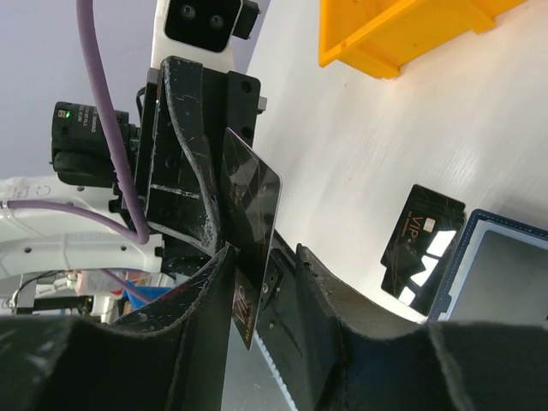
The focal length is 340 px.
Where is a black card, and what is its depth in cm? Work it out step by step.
Pixel: (415, 259)
Endpoints: (399, 299), (441, 194)
Size in the image = sqrt((441 - 399)**2 + (299 - 194)**2) = 113 px
True size ~ 10.2 cm
Distance = focal length * true size / size in the image = 340 * 10.2 / 113 = 30.7 cm
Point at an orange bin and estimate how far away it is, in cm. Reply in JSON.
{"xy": [375, 36], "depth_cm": 28.9}
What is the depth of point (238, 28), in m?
0.219
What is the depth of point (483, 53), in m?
0.274
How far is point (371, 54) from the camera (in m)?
0.311
